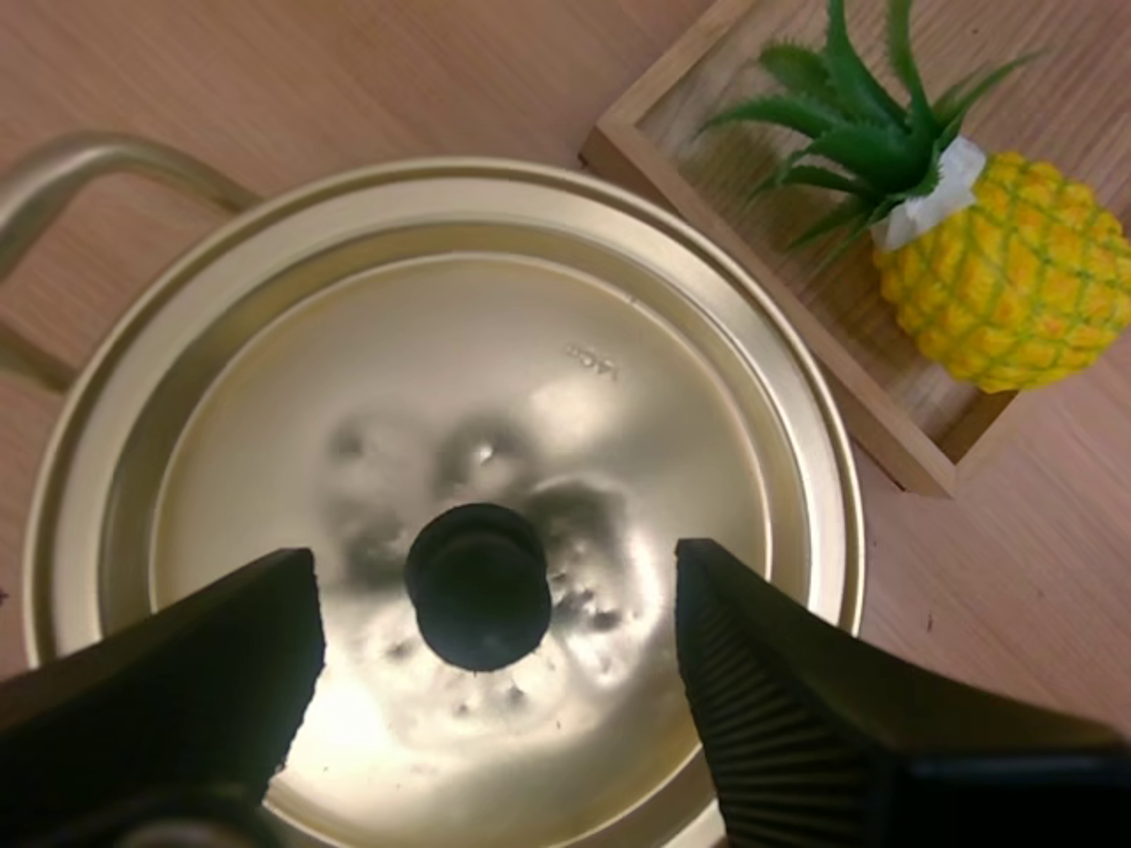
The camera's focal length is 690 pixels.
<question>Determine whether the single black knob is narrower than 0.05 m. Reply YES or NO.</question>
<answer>YES</answer>
